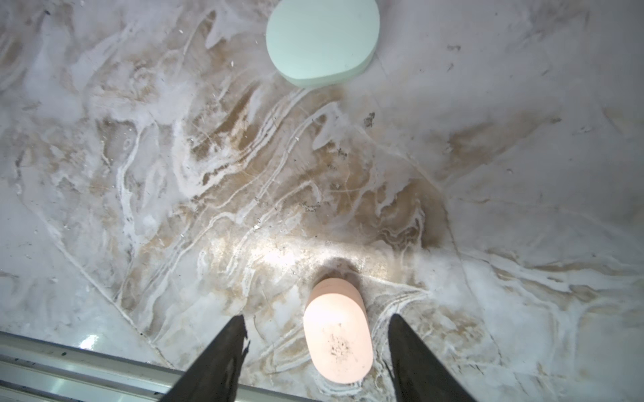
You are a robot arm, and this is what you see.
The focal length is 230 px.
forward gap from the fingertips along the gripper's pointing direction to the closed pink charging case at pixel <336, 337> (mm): 25
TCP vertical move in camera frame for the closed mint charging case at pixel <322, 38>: up
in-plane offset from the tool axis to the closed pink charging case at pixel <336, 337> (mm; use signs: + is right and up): [+13, -45]
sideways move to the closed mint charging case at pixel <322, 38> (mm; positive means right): +4
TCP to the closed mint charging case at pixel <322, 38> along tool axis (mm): 76
